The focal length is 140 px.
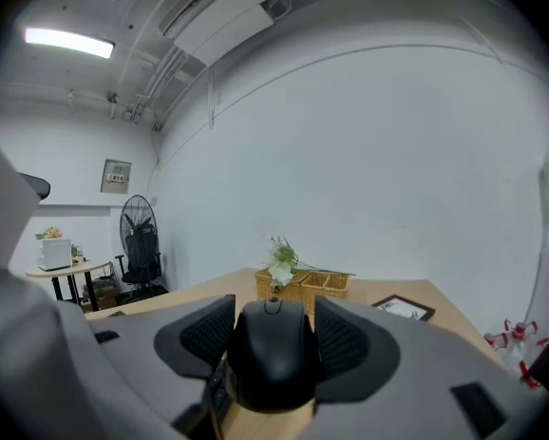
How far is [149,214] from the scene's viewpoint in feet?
3.755

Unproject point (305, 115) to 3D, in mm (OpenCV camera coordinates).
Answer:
(180, -612, 730)

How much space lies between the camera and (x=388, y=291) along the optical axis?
0.404 m

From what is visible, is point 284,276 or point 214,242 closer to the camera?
point 284,276

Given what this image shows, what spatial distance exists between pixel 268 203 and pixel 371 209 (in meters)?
0.545

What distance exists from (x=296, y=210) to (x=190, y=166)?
4.283ft

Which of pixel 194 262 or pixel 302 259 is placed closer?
pixel 302 259

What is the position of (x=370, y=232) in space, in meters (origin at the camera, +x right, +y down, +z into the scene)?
(0.424, 0.051, 0.561)

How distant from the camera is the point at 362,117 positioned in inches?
22.56

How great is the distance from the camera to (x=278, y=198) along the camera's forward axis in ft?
2.651

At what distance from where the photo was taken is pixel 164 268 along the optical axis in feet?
5.857

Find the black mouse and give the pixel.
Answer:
(273, 353)

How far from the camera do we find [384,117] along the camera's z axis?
20.35 inches

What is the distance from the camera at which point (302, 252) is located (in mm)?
725

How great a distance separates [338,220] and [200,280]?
51.79 inches

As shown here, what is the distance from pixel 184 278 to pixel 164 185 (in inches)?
54.42

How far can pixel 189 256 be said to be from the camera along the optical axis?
4.393ft
